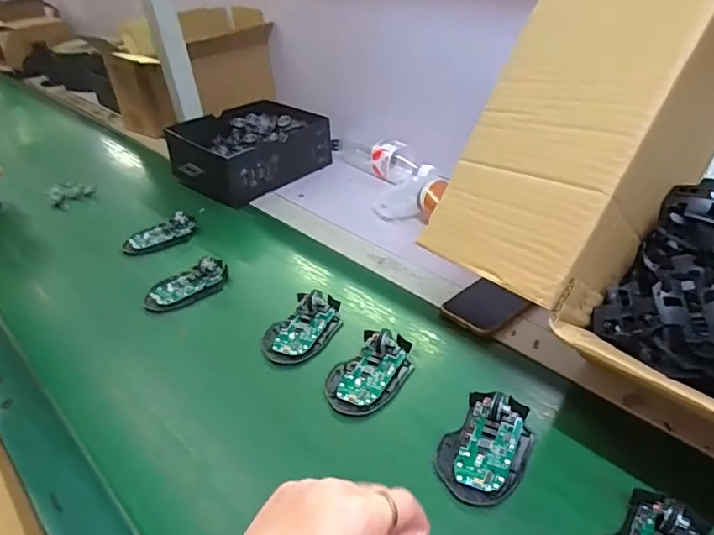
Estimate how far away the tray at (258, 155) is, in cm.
93.2
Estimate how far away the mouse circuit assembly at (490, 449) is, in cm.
46.5
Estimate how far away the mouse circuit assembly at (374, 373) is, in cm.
54.5
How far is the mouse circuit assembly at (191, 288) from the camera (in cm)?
68.4
